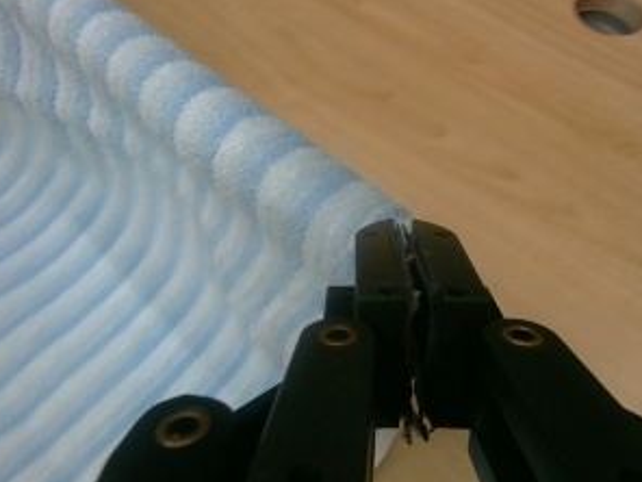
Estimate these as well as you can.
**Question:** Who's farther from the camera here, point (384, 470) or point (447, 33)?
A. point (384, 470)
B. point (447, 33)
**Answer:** B

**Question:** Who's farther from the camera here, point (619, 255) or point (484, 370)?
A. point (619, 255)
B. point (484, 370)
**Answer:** A

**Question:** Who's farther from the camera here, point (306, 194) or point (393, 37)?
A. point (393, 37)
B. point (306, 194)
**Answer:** A

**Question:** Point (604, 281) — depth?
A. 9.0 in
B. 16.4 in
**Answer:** A

